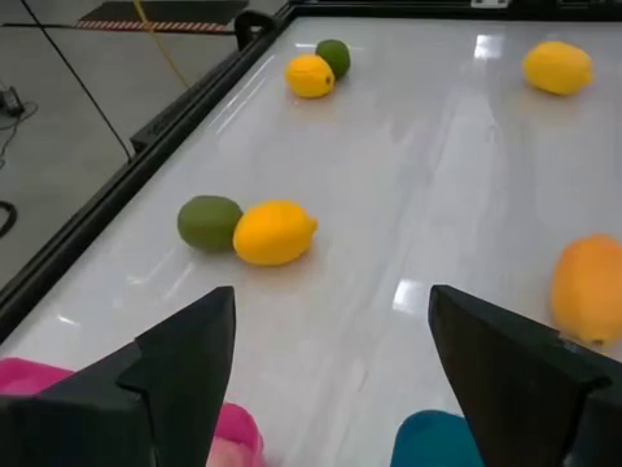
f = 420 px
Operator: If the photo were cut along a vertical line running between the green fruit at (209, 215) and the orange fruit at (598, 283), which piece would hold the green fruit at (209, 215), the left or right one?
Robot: Left.
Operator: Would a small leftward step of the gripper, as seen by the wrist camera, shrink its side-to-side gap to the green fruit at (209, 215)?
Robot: Yes.
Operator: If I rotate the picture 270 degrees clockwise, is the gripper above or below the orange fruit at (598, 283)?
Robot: Below.
